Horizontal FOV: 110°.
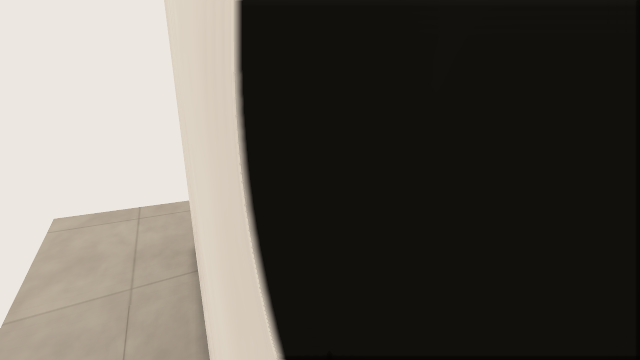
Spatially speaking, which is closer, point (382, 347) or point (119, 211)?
point (382, 347)

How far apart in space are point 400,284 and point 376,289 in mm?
13

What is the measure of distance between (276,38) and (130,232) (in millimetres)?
1469

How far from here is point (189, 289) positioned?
3.309 feet

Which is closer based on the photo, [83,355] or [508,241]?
[508,241]

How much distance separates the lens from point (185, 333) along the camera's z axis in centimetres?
87.1

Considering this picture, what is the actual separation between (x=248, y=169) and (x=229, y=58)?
0.706 ft

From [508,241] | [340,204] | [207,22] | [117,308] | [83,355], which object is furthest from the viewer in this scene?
[117,308]

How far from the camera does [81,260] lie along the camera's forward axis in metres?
1.019

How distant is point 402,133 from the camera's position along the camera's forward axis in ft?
0.212

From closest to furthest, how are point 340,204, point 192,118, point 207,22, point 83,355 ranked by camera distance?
point 207,22 < point 192,118 < point 340,204 < point 83,355

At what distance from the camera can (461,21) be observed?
0.159 feet

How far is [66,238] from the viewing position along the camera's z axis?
1.089 meters

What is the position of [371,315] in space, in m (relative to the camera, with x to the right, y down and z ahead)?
(0.019, 0.051, 0.085)

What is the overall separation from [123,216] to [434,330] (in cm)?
164.5

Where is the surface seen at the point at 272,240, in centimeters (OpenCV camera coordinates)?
(-3.8, 4.8, 18.2)

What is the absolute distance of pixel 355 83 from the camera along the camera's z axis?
0.079 metres

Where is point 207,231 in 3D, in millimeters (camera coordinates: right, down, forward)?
(-34, 16, 70)

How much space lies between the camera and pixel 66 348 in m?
0.769

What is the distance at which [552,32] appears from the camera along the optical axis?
3.7 cm

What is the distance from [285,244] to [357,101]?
112 millimetres

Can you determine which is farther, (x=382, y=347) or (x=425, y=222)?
(x=382, y=347)

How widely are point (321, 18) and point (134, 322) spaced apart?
1.211 meters
